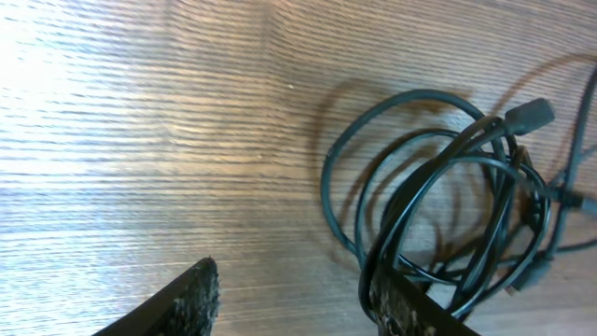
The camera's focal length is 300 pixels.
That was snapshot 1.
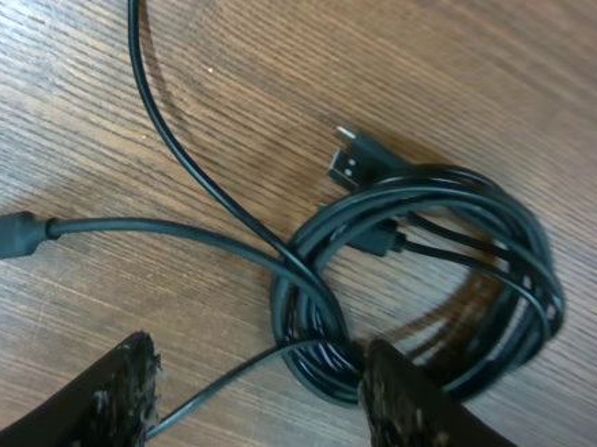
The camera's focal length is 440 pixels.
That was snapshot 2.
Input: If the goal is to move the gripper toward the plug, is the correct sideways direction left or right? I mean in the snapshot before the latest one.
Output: right
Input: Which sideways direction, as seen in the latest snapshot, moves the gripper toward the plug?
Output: left
